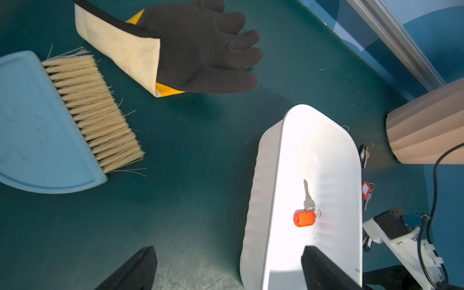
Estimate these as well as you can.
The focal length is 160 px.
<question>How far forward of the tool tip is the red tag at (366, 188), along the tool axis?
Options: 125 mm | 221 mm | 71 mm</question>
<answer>221 mm</answer>
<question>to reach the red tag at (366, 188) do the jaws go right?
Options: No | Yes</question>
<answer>Yes</answer>
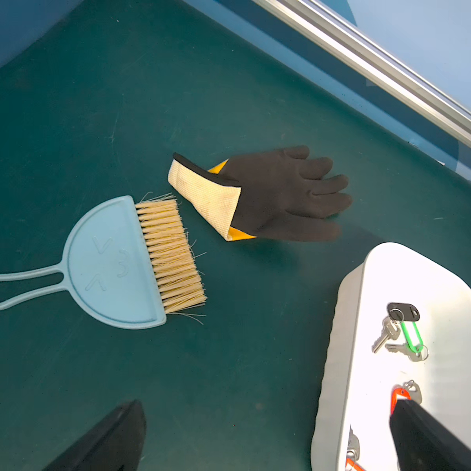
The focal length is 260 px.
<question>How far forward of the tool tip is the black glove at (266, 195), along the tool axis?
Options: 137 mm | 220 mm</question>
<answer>220 mm</answer>
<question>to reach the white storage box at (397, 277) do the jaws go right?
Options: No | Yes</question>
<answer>Yes</answer>
